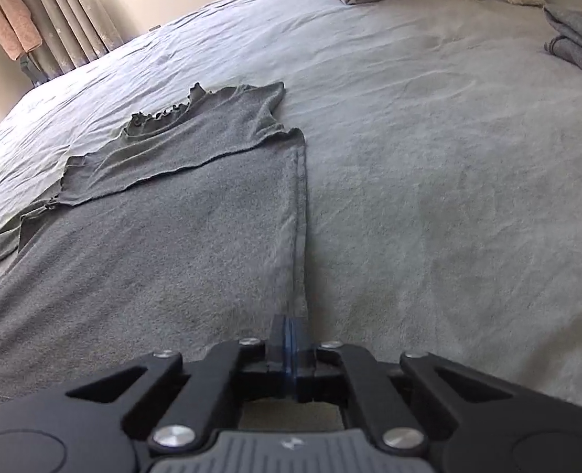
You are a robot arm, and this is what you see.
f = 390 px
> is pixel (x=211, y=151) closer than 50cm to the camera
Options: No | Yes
Yes
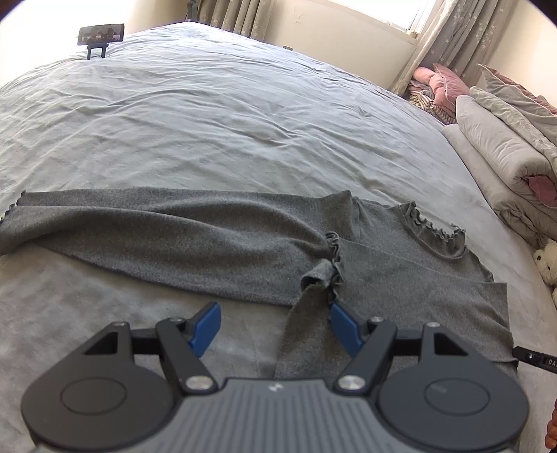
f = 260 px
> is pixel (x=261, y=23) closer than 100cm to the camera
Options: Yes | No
No
